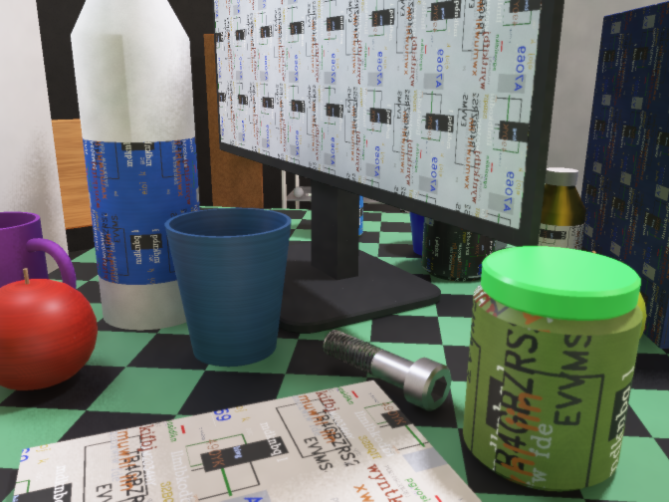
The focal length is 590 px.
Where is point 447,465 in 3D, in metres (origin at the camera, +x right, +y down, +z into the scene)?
(0.059, 0.112, 0.308)

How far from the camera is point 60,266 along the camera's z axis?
0.467m

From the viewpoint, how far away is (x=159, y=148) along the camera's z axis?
18.33 inches

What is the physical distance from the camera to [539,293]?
27.8 cm

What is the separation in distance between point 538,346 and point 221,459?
173 mm

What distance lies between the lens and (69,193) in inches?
64.89

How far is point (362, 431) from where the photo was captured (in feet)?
1.107

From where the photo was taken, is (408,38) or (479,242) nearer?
(408,38)

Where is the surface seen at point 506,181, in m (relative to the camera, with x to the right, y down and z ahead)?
(0.107, -0.043, 0.363)

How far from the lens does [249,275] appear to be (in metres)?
0.412

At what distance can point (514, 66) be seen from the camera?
0.345 m

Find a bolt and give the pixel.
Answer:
(393, 369)

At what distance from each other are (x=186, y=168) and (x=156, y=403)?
19.4 cm

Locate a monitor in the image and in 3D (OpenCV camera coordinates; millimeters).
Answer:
(389, 128), at (43, -96, 462)

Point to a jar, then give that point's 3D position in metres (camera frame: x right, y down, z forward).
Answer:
(552, 366), at (0.105, 0.055, 0.280)

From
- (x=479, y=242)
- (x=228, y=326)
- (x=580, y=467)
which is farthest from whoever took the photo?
(x=479, y=242)

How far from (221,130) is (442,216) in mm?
454

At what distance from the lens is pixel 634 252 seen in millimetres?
510

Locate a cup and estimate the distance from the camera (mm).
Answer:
(231, 280), 410 mm

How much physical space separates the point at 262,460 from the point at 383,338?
19.3 cm
